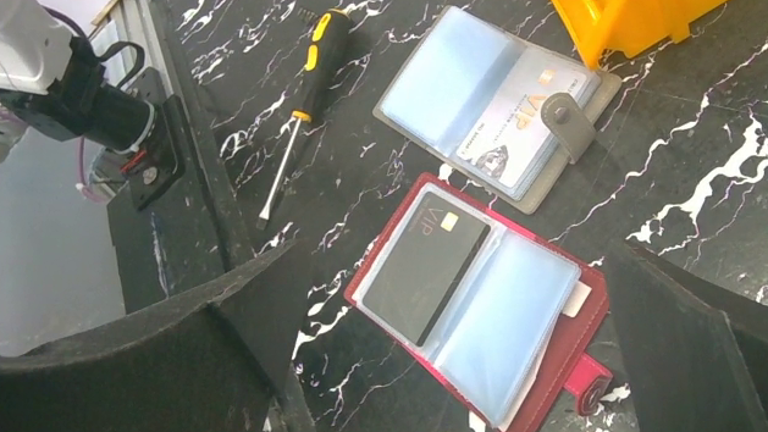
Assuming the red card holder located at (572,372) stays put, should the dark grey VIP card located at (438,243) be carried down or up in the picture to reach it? down
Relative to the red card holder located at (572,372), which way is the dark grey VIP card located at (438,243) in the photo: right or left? left
